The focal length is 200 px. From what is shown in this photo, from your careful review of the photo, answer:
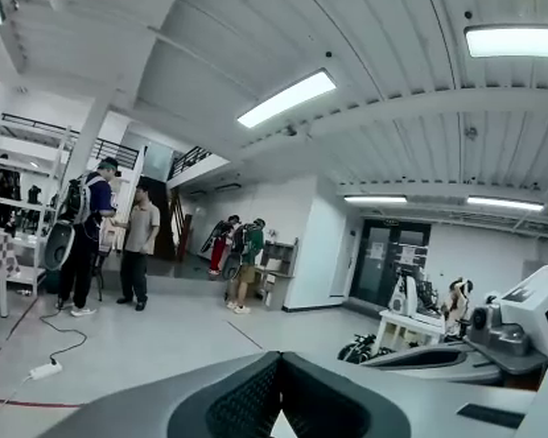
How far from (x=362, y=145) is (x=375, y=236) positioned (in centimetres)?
310.9

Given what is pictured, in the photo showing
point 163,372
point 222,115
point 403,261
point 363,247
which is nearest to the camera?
point 163,372

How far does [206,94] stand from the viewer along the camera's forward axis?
93.22 inches

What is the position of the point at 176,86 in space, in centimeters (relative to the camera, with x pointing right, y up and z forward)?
(-121.5, 172.9, 224.8)

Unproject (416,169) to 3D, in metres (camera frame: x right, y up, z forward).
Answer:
(2.222, 0.858, 2.786)

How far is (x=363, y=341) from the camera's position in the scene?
5.156ft

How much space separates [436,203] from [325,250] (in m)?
2.474

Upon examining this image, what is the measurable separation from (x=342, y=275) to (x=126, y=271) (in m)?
4.498

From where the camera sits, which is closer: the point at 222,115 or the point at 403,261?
the point at 222,115

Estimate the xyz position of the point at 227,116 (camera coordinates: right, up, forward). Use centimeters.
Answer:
(-66.1, 150.3, 280.2)

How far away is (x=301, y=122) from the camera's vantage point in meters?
2.597

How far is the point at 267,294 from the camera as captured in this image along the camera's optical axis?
11.246ft

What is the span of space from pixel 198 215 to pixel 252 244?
398.7 centimetres

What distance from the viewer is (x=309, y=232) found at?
3.786 metres

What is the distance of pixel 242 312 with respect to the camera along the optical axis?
9.329 ft

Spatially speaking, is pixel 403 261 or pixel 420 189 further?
pixel 403 261

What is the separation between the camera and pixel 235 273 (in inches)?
121.13

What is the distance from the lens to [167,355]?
4.314ft

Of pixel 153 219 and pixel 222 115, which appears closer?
pixel 153 219

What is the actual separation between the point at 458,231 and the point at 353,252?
2.648m

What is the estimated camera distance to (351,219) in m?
4.862

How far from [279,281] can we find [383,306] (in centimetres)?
301.9

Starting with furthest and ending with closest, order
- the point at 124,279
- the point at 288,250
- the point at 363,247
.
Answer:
the point at 363,247
the point at 288,250
the point at 124,279
